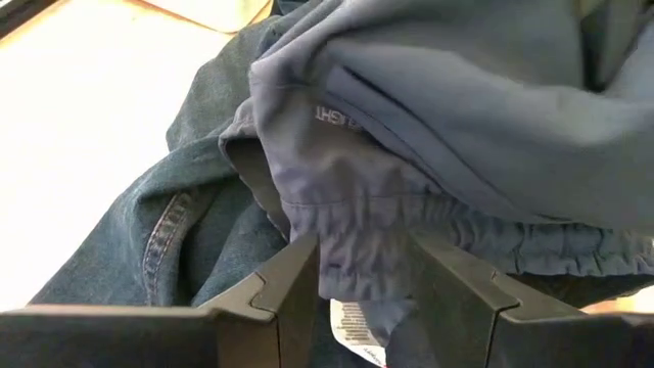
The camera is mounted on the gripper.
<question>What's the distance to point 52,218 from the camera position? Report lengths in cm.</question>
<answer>23.5</answer>
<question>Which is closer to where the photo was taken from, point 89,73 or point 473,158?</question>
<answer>point 473,158</answer>
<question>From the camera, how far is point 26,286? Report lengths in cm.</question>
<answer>20.9</answer>
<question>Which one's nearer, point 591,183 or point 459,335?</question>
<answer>point 459,335</answer>
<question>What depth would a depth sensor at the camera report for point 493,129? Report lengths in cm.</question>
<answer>11.0</answer>
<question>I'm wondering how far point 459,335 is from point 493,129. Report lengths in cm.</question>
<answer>6.9</answer>
